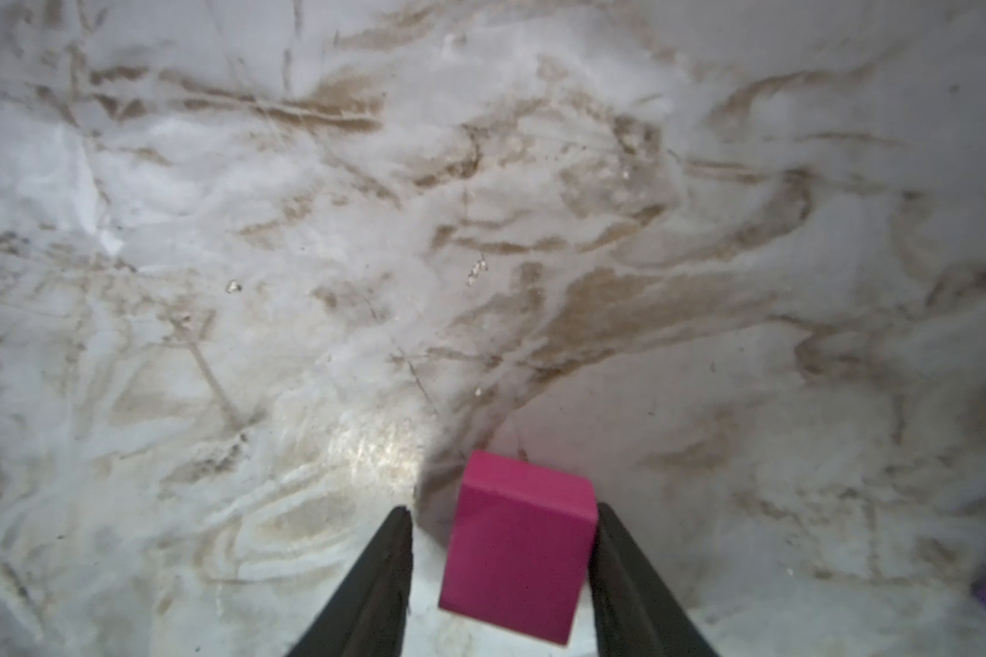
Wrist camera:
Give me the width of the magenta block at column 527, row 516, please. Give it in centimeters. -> 3.0 cm
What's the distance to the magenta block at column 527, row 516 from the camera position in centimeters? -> 8.5 cm
